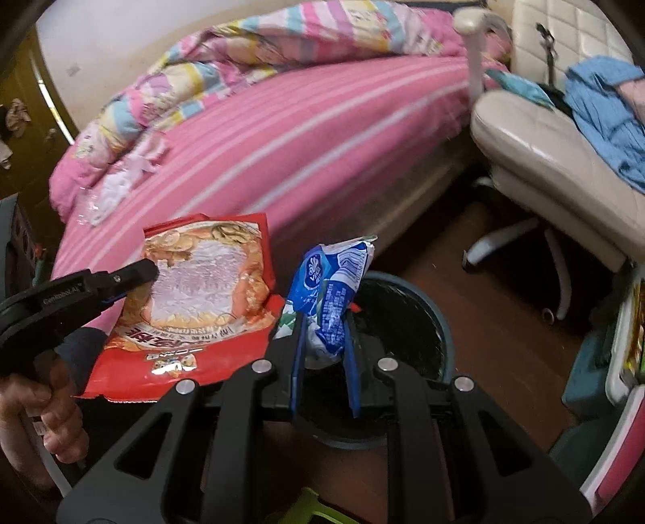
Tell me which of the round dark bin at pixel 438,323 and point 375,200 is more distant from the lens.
Point 375,200.
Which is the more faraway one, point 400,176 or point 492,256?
Point 492,256.
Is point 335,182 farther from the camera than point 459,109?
No.
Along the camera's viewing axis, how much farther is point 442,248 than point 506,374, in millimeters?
253 millimeters.
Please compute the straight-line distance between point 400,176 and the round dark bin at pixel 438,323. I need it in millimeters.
295 millimeters.
